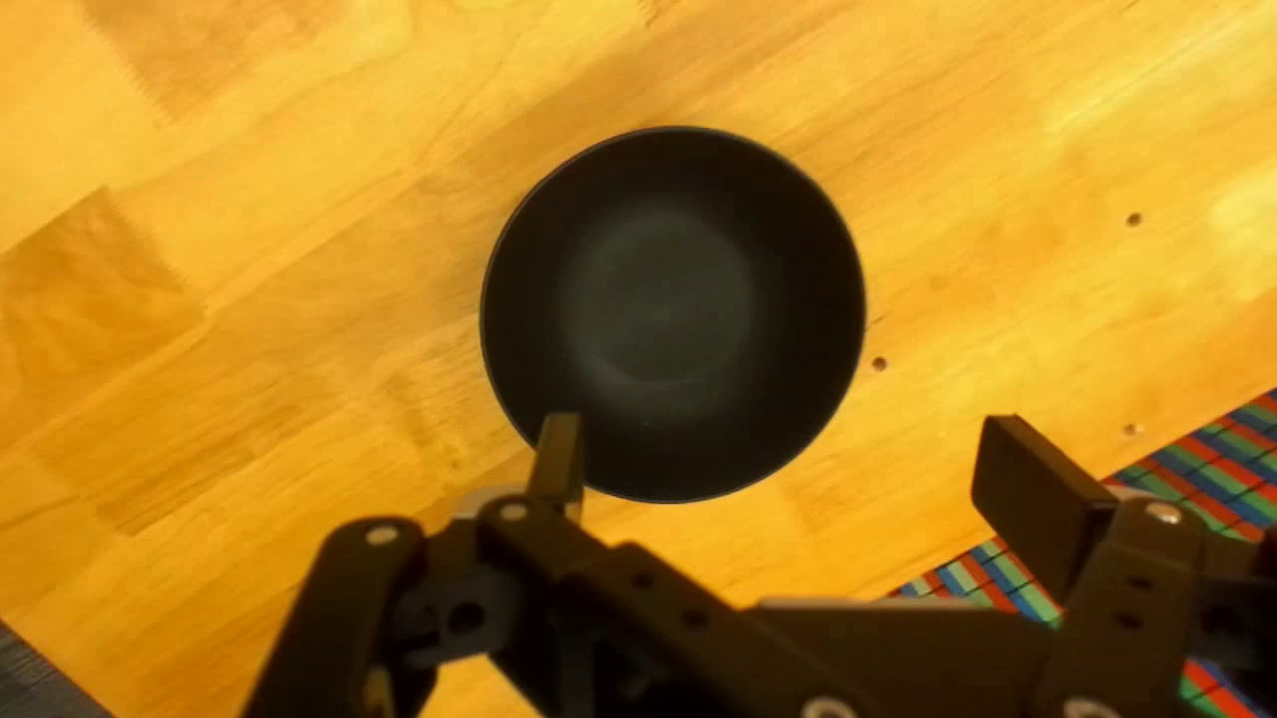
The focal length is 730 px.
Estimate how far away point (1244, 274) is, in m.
0.429
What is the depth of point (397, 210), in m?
0.376
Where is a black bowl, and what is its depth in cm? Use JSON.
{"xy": [663, 299], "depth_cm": 39.9}
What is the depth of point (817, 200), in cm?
33.2
